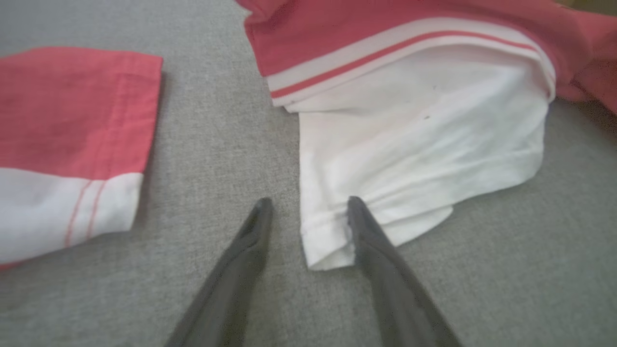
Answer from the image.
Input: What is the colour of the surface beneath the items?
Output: Grey
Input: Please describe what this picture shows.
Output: The picture shows fabric items lying on a plain flat surface, with two dark gripper fingers visible in the foreground.
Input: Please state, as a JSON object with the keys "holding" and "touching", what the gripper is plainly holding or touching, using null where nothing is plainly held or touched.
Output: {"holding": null, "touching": null}
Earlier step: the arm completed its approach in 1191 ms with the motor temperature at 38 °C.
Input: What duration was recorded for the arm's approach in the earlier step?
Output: 1191 ms
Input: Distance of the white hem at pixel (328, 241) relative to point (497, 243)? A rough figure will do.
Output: 8 centimetres
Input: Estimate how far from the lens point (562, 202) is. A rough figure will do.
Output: 12 centimetres
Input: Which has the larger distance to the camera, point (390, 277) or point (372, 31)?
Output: Point (372, 31)
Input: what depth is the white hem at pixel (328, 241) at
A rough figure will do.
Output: 9 centimetres
